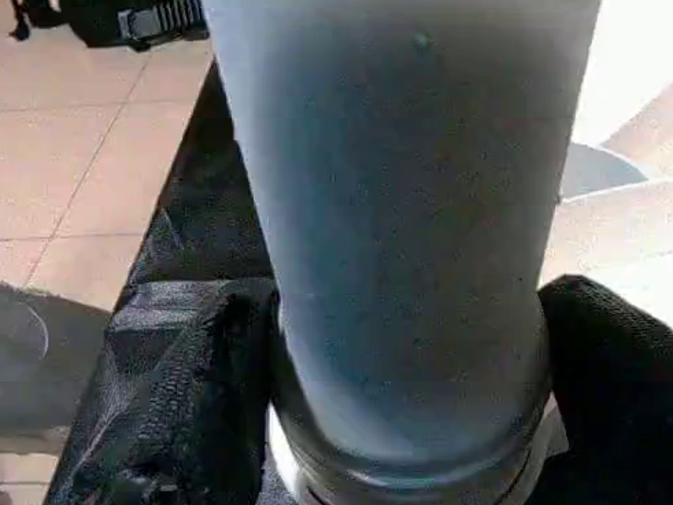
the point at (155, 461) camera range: 6.4 centimeters.
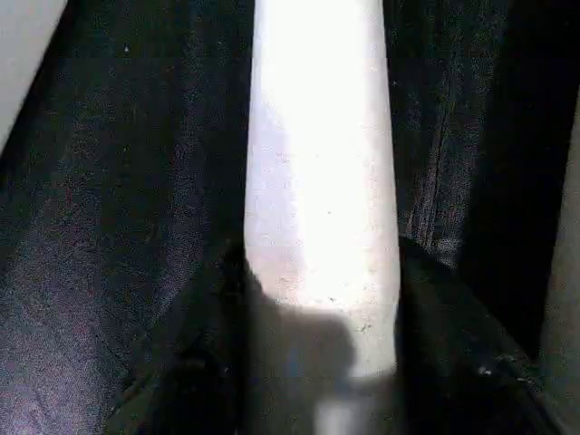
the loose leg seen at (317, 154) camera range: 9.0 centimeters.
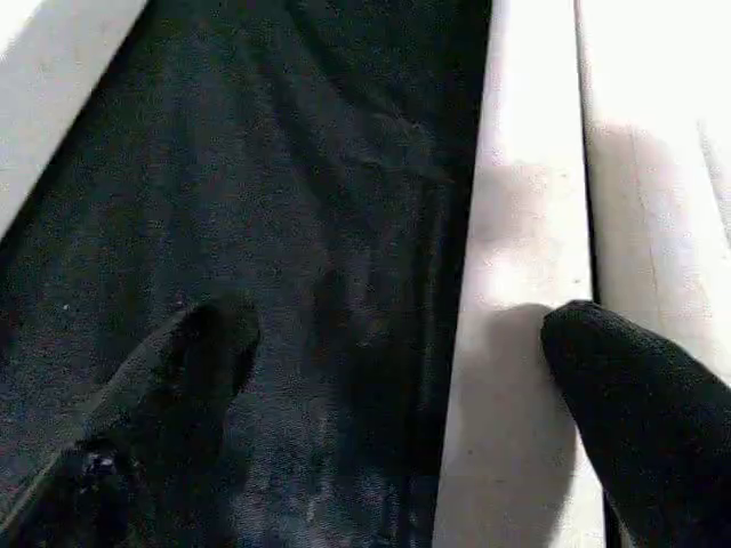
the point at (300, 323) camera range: 15.4 centimeters.
